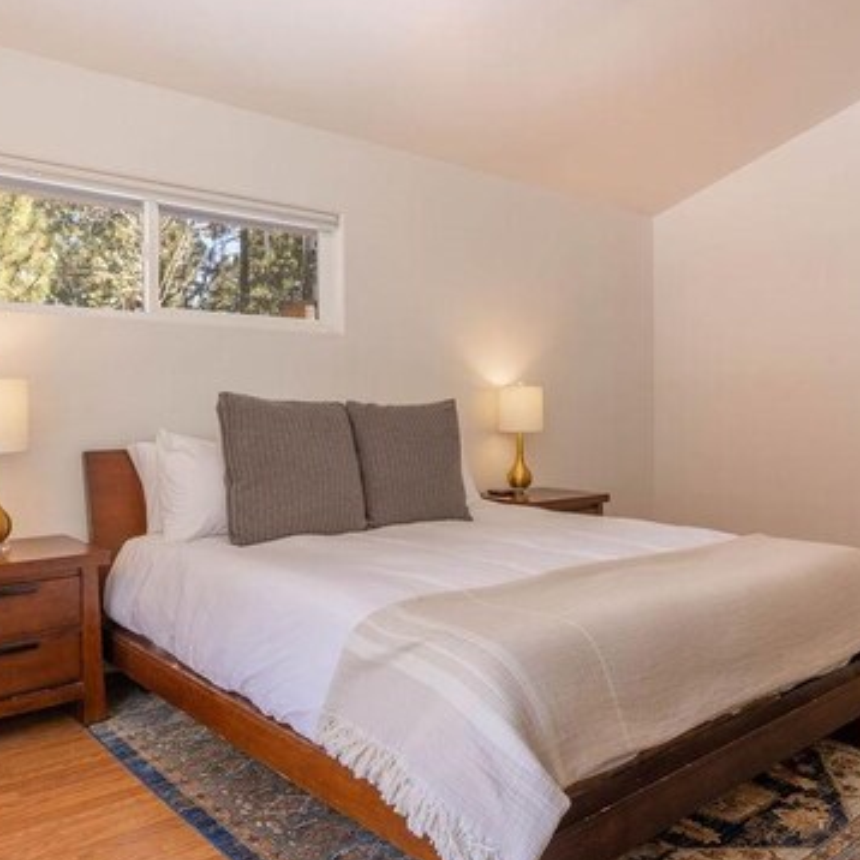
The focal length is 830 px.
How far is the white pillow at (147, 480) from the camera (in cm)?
310.4
